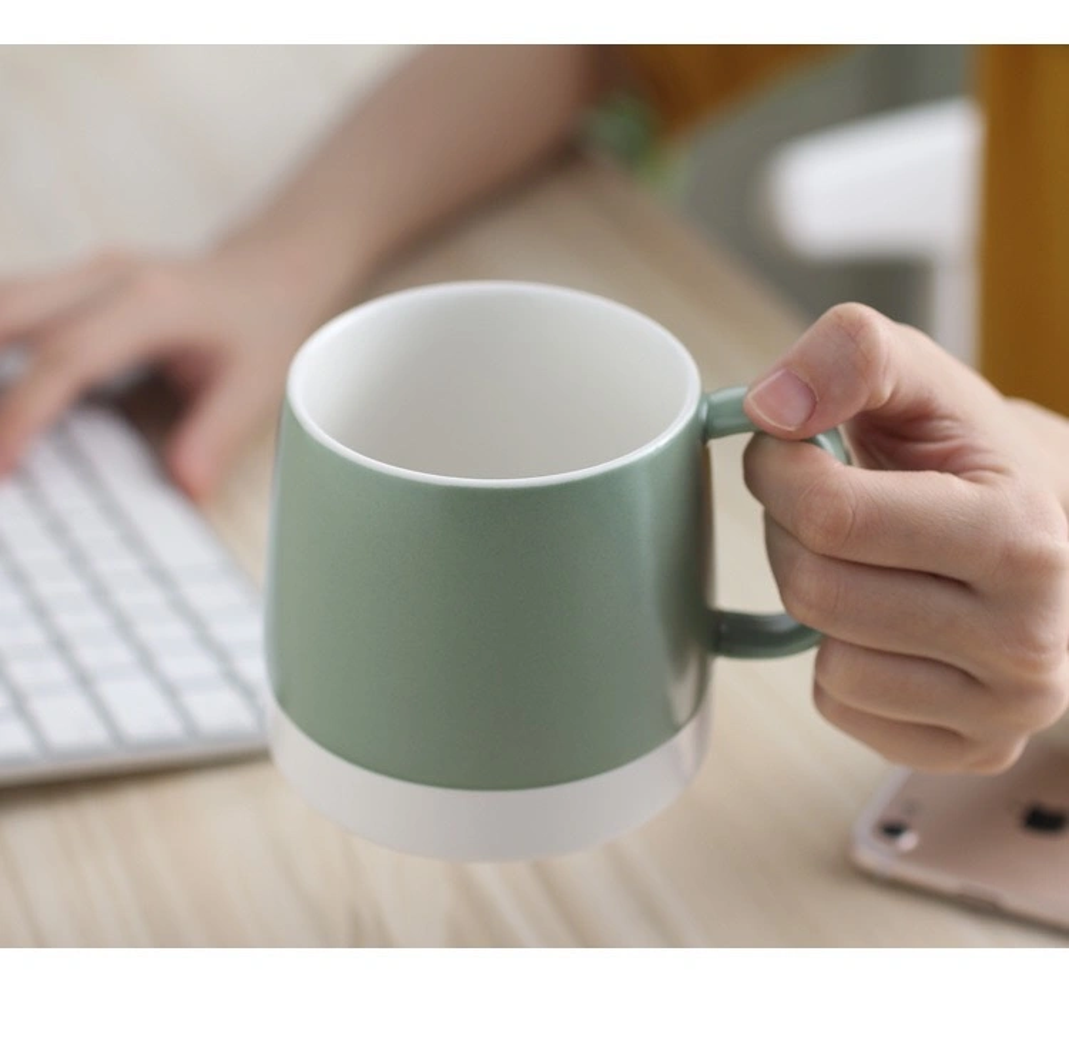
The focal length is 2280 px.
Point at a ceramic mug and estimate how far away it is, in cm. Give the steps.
Pixel: (498, 569)
Edge pixels: (485, 856), (510, 283)
Span in the image = √((510 - 485)² + (856 - 283)²) = 574 px
Real span ≈ 11.7 cm
Depth = focal length × real span / span in the image = 2280 × 11.7 / 574 = 46.5 cm
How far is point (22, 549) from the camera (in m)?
0.617
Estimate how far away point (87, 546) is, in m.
0.619
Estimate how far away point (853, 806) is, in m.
0.547
